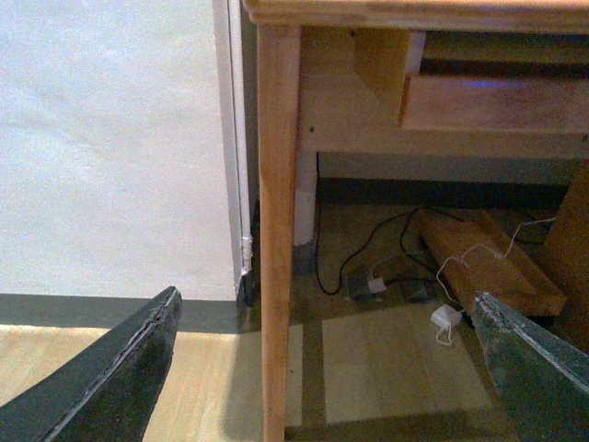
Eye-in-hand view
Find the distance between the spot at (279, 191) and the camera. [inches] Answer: The depth is 15.5 in.
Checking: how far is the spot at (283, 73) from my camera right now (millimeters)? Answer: Its depth is about 320 mm.
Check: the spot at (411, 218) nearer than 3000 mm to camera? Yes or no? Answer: yes
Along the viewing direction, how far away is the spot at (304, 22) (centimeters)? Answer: Depth: 27.2 cm.
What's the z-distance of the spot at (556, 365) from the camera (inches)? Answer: 2.9 in.
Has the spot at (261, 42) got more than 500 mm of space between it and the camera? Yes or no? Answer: no
